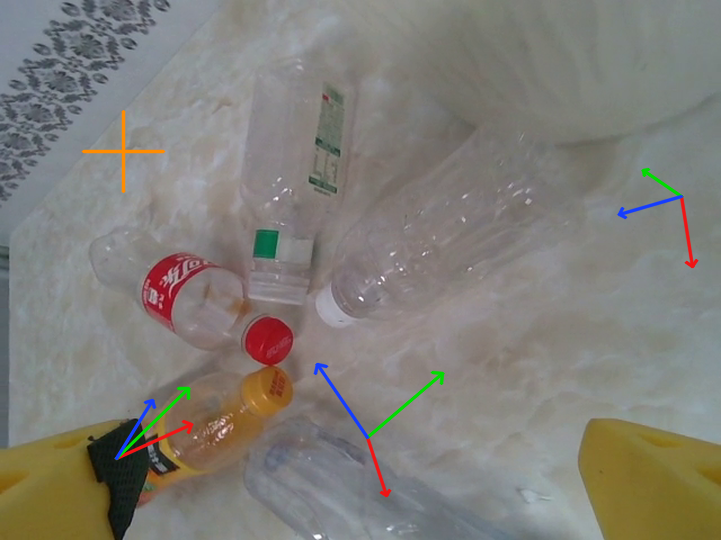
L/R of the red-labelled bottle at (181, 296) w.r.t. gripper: Left
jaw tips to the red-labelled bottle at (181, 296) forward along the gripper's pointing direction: 21.0 cm
